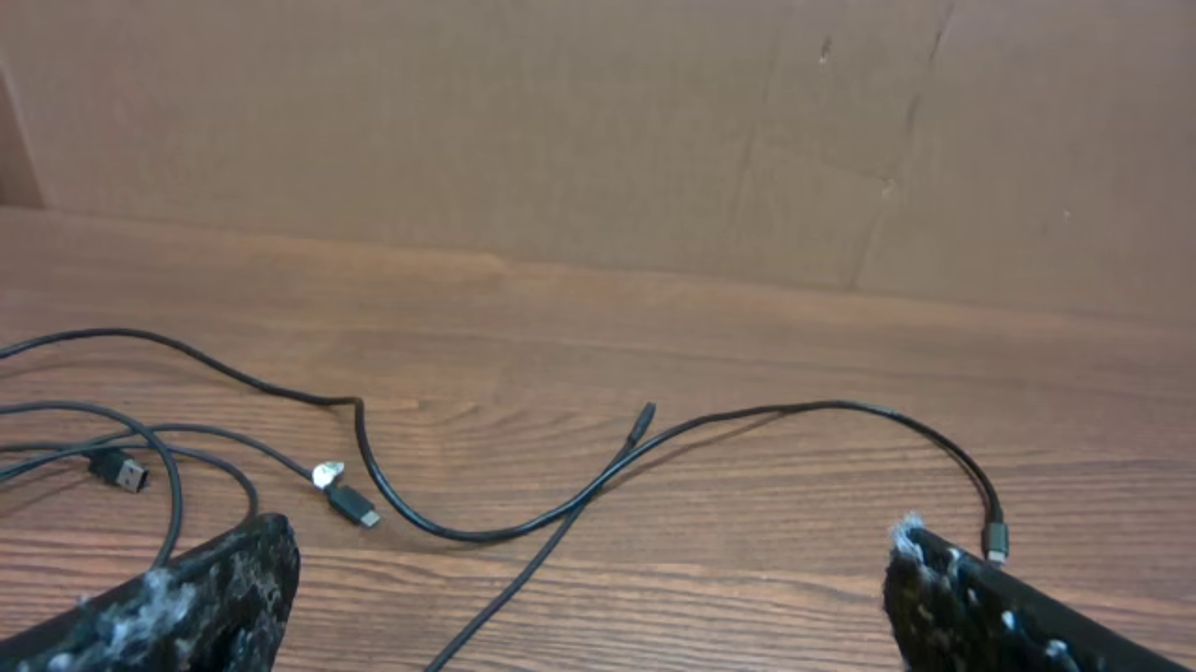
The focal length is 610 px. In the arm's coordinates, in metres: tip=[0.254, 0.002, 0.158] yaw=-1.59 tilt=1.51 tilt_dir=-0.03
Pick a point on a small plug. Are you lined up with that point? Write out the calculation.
Small plug: at (118, 469)
Spot straight below the gripper: below the picture
Error right in the picture: about -0.223 m
Error up in the picture: about 0.163 m
Picture right, in the arm's axes = (cos(yaw), sin(yaw)) = (cos(-1.59), sin(-1.59)) = (-0.019, -1.000)
Picture up, in the arm's axes = (-sin(yaw), cos(yaw)) = (1.000, -0.019)
Move = error right * picture right + error up * picture up = -0.223 * (-0.019, -1.000) + 0.163 * (1.000, -0.019) = (0.167, 0.220) m
New position = tip + move = (0.254, 0.002) + (0.167, 0.220) = (0.421, 0.222) m
Distance to move = sqrt(0.167^2 + 0.220^2) = 0.276 m
Lined up (within 0.02 m)? 0.276 >= 0.02, so no
